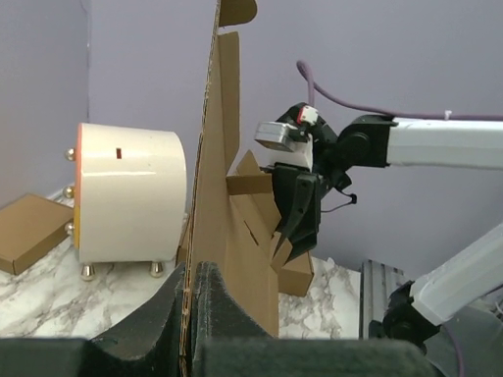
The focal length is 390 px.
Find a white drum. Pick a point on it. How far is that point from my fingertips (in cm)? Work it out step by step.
Where the fingertips would meet: at (195, 271), depth ≈ 14.9 cm
White drum: at (132, 203), depth ≈ 60.1 cm
Ahead = object depth − fingertip depth = 60.1 − 14.9 = 45.2 cm
Right of the fingertips ≈ -12.0 cm
Down from the fingertips ≈ -4.9 cm
Straight-line distance = √(ahead² + right² + down²) = √(45.2² + (-12.0)² + (-4.9)²) = 47.0 cm
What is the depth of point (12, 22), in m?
0.668
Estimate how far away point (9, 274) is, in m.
0.673
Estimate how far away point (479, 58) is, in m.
0.662
